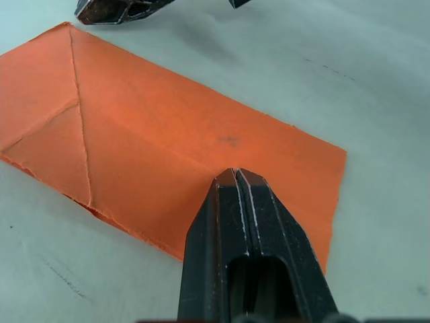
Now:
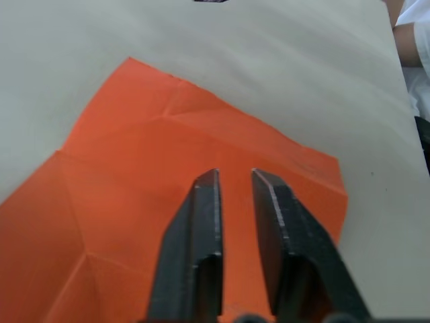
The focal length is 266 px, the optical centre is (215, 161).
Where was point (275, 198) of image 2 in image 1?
on the gripper
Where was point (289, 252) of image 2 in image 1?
on the gripper
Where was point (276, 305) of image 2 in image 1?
on the gripper
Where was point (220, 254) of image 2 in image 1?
on the gripper
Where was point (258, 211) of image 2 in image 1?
on the gripper
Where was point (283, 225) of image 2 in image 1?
on the gripper
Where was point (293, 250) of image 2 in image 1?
on the gripper
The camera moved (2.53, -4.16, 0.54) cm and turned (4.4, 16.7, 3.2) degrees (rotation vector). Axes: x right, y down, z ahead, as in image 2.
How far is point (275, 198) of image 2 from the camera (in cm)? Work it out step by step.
In image 1: it moves with the camera, so can't triangulate
Depth ~ 7.3 cm
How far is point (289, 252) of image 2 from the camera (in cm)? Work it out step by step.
In image 1: it moves with the camera, so can't triangulate
Depth ~ 6.0 cm
